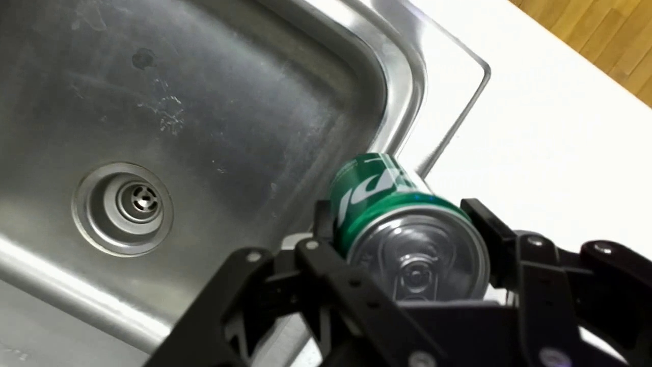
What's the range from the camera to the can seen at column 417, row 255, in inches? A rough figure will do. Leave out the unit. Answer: 5
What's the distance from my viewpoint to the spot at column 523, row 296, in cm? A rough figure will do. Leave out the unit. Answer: 9
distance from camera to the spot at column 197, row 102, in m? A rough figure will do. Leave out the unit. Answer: 0.41
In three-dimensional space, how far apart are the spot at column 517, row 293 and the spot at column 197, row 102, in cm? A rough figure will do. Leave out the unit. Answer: 38
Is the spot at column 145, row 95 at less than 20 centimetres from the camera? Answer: no
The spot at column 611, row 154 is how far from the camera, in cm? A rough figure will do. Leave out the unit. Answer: 32
